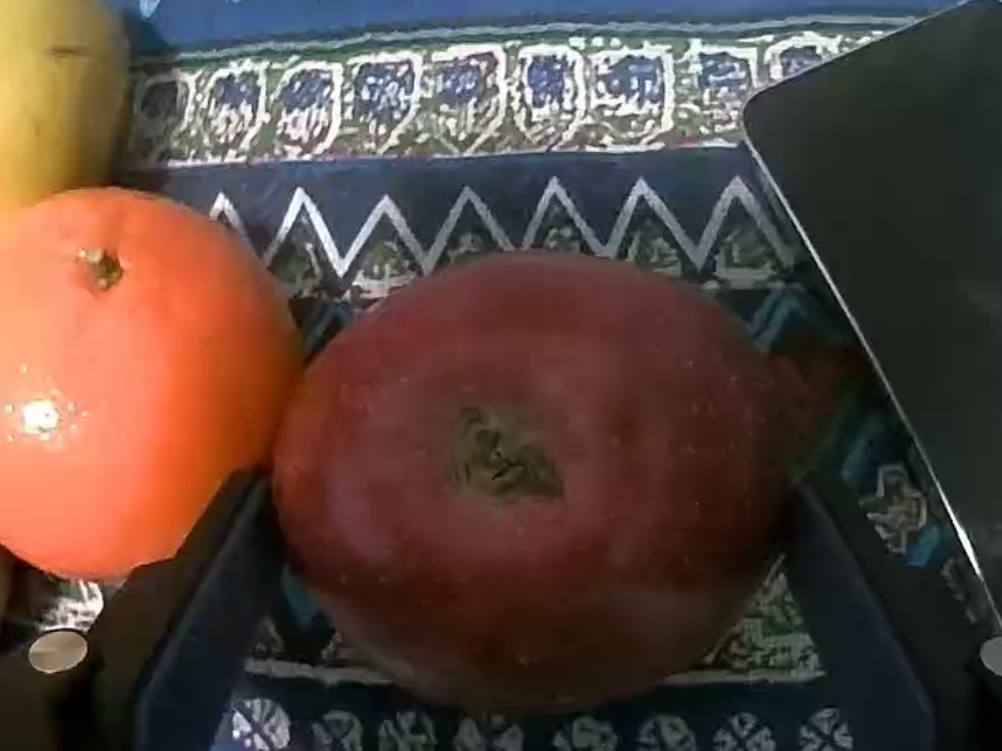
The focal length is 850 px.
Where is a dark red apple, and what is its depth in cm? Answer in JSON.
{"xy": [526, 475], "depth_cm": 9.1}
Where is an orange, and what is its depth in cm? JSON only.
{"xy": [108, 352], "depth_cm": 10.3}
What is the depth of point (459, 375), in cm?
9.8
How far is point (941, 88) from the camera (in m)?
0.15
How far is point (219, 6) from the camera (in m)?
0.18
